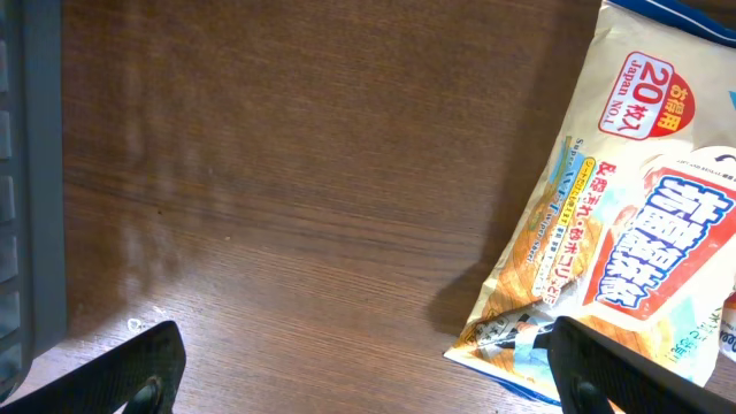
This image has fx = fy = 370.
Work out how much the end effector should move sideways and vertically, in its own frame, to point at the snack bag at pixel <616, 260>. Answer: 13.0 cm right / 3.7 cm down
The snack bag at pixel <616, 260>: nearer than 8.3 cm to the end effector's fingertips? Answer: no
